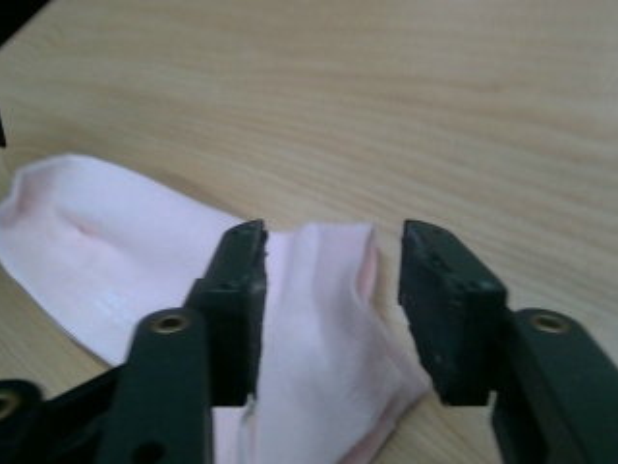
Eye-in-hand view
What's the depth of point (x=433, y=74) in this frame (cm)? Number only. 19.9
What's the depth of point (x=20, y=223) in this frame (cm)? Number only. 17.6
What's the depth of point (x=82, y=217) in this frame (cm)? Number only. 17.0
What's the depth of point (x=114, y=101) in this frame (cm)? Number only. 28.4
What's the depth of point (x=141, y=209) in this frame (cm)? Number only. 16.7
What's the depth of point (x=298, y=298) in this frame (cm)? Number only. 14.5
